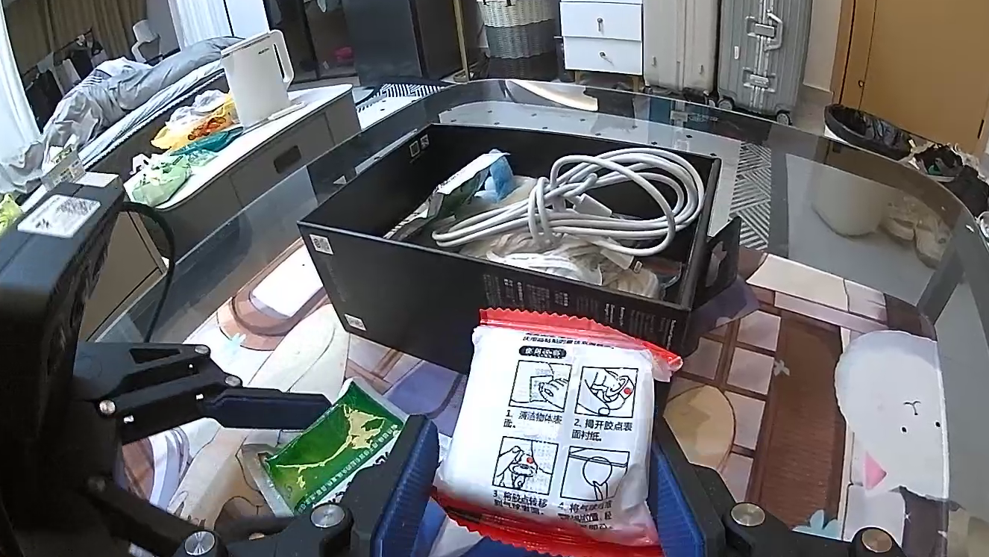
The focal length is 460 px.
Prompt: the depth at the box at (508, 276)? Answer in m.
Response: The box at (508, 276) appears at a camera distance of 0.164 metres.

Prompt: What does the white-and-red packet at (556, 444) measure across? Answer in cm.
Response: The true width of the white-and-red packet at (556, 444) is 4.8 centimetres.

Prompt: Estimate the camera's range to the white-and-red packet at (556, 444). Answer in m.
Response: The distance from the camera to the white-and-red packet at (556, 444) is 0.106 metres.

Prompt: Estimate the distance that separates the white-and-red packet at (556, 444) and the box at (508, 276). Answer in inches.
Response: The white-and-red packet at (556, 444) and the box at (508, 276) sit about 3.0 inches from each other.

